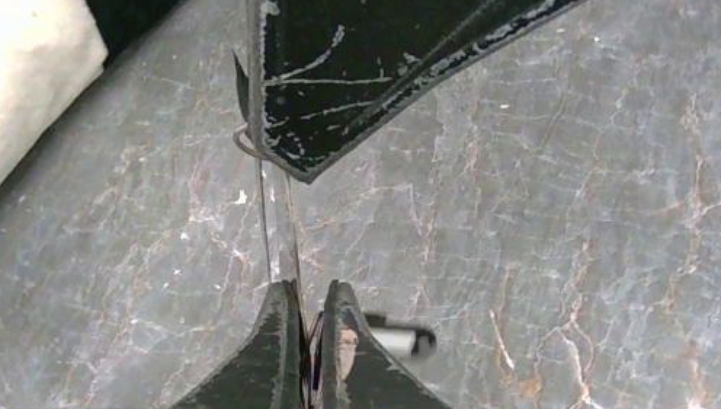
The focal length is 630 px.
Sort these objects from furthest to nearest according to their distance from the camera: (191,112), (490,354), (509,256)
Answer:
(191,112) > (509,256) > (490,354)

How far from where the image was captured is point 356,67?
0.298 feet

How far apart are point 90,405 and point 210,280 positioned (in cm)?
10.4

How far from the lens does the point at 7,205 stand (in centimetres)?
45.8

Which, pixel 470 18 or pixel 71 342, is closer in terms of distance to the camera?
pixel 470 18

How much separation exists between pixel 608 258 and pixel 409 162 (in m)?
0.13

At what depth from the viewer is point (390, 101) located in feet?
0.31

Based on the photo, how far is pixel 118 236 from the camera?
0.43 metres

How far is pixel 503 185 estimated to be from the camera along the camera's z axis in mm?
391

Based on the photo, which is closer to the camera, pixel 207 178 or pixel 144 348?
pixel 144 348

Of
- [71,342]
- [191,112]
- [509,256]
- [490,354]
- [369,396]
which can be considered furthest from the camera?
[191,112]

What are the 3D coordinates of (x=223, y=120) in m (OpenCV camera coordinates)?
(-0.101, -0.062, 0.458)

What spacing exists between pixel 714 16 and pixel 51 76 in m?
0.44

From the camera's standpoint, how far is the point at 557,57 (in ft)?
1.41

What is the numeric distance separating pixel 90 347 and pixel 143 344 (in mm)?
37

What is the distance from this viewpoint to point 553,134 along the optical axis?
0.40m

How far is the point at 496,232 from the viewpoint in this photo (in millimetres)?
377

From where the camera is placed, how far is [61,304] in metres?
0.41

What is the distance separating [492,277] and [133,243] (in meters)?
0.24

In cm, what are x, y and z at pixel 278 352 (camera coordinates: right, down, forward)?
(-1.3, 2.4, 9.9)

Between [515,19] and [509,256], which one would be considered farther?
[509,256]

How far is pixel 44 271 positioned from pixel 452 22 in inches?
16.31

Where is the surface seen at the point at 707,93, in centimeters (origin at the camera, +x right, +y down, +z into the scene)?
(21.0, -6.7, 39.5)
